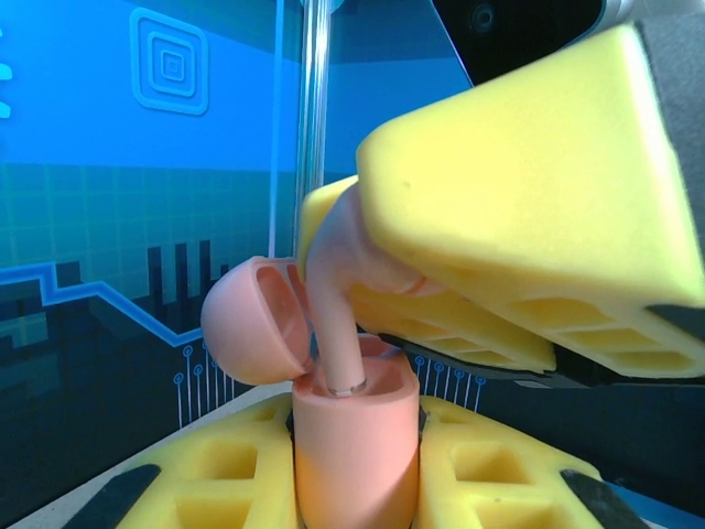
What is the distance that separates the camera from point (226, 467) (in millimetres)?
67

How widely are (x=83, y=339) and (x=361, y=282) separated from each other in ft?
1.897

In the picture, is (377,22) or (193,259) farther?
(377,22)

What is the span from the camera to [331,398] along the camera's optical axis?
0.221 feet

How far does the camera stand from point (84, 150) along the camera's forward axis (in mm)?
489

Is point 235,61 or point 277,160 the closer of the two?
point 235,61

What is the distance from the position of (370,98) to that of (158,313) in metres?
0.487

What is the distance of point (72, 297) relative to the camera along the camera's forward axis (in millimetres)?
504

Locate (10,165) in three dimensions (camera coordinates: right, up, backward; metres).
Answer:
(-0.349, 0.100, -0.432)

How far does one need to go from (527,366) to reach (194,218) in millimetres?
614

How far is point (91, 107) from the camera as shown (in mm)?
488

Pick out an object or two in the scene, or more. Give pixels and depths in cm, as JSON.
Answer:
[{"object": "pink earbud", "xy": [333, 270], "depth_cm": 6.0}, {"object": "pink case", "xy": [353, 434], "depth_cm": 6.3}]

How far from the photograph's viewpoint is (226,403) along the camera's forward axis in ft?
2.455

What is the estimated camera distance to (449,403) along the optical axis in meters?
0.084

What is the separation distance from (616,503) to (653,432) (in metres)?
0.694

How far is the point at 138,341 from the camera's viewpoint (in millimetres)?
587

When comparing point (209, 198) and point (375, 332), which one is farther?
point (209, 198)

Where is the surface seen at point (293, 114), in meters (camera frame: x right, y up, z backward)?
(-0.106, 0.270, -0.772)
